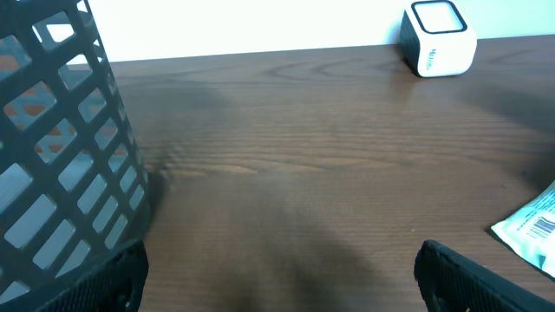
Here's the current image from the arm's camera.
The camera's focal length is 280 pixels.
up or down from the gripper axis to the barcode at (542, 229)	Down.
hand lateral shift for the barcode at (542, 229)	Right: 210 millimeters.
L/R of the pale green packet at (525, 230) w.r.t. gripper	Right.
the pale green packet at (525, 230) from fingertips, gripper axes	Right: 203 millimeters, down: 84 millimeters and forward: 109 millimeters.
